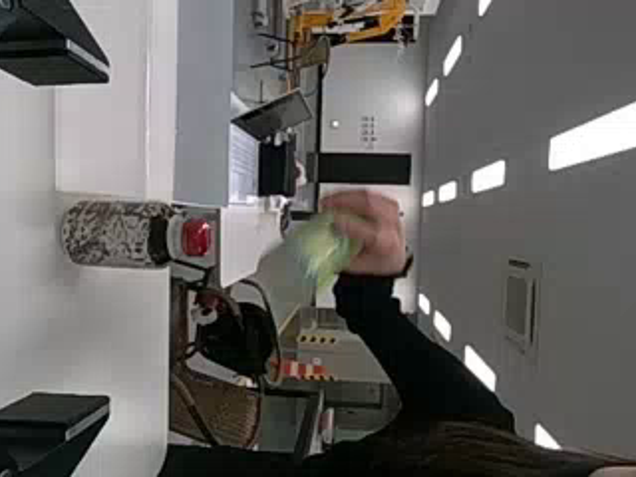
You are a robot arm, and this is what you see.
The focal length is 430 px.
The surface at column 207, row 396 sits 1704 mm from the camera.
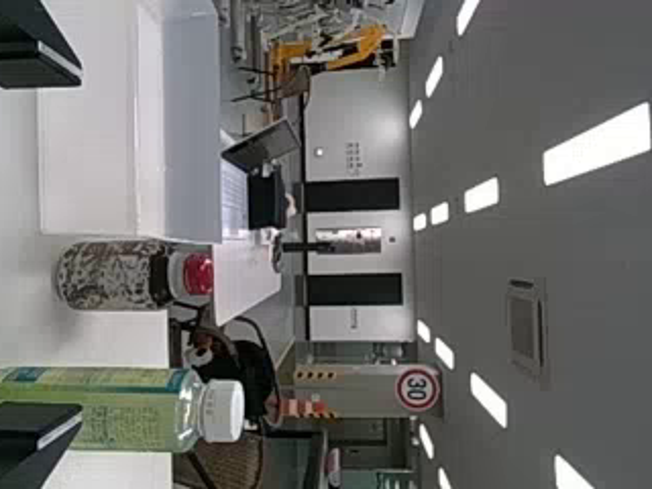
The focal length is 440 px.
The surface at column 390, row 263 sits 6969 mm from the camera.
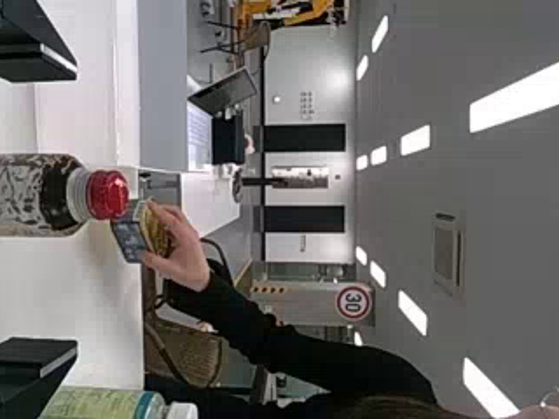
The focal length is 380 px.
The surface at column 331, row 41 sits 6495 mm from the camera.
